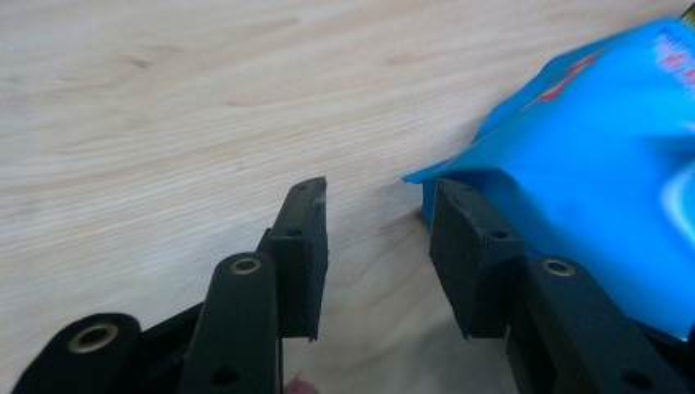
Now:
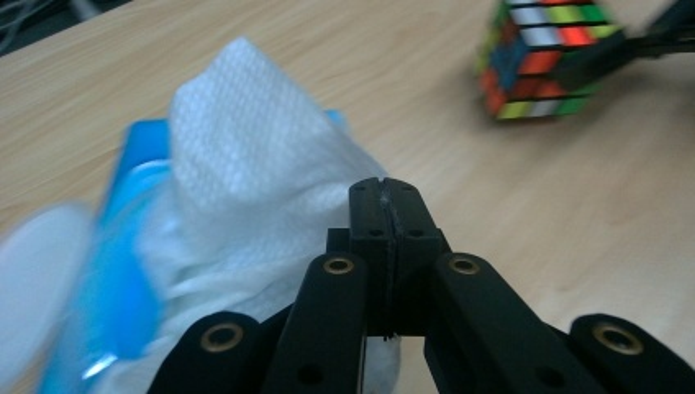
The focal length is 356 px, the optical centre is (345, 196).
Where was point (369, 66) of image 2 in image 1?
[617, 17]
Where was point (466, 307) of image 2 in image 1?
on the gripper
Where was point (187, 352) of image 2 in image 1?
on the gripper
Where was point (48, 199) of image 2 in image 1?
[207, 52]
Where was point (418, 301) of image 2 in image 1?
on the gripper
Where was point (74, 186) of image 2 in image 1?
[239, 46]
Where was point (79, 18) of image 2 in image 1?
out of view
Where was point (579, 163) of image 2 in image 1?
out of view
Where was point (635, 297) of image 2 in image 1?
out of view
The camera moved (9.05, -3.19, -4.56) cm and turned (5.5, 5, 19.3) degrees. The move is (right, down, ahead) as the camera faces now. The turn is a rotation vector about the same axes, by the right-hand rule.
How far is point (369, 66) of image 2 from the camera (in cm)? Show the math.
Same point in image 1: (617, 17)
Lens distortion: small
Without the rotation = (617, 17) rotated by (-5.5, -5, -19.3) degrees = (499, -1)
Parallax in x = 499 − 369 = 130 px
Pixels from centre = 499 − 345 = 154 px
Depth = (focal length × move right − pixels from centre × move ahead) / parallax = (356 × 9.05 − 154 × (-4.56)) / 130 = (3221.8 − (-702.24)) / 130 = 3924.04 / 130 = 30.2 cm
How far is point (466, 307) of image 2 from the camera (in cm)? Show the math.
Same point in image 1: it moves with the camera, so can't triangulate
Depth by eye ≈ 6.0 cm
